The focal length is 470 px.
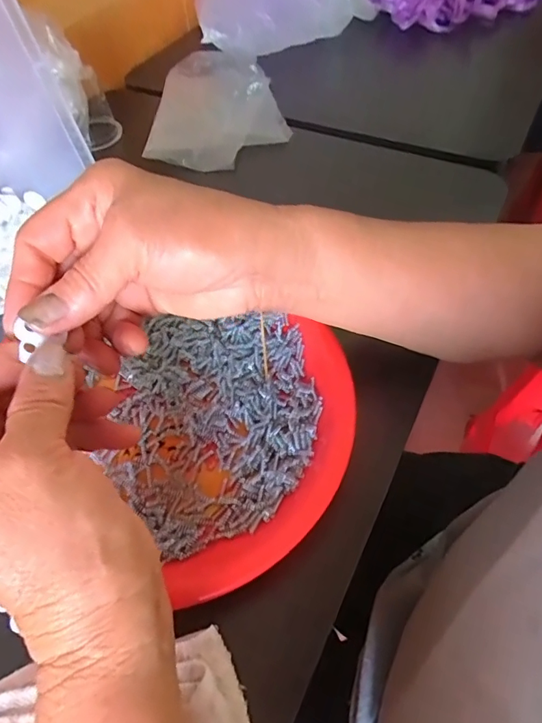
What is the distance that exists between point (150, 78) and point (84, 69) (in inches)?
8.18

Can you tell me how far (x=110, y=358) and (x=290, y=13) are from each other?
0.570 meters

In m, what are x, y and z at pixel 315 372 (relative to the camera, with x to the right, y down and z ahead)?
(0.029, 0.007, 0.309)

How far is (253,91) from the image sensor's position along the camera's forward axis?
557 mm

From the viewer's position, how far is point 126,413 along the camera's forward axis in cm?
30.1

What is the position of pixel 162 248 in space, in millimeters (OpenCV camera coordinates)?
(-48, -50, 208)

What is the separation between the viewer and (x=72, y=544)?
163 millimetres

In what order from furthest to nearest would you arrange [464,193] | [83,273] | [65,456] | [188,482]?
[464,193], [188,482], [83,273], [65,456]

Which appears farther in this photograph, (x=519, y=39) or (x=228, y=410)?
(x=519, y=39)

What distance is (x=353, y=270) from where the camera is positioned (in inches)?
9.77

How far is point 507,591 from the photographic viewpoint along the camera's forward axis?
0.234 m

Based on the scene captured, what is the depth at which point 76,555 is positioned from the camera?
6.38 inches

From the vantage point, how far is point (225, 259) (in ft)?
0.712

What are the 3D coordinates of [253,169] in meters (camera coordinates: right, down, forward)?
(-0.019, -0.206, 0.509)

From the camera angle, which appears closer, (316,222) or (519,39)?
(316,222)

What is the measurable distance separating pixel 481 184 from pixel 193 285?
370mm

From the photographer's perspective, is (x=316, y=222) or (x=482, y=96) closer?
(x=316, y=222)

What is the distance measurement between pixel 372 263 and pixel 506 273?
0.301 ft

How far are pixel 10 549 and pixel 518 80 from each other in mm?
670

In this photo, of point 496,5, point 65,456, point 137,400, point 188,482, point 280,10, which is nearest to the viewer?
point 65,456

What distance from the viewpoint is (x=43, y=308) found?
20.9 centimetres

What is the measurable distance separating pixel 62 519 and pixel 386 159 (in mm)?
458

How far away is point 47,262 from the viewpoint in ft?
0.736
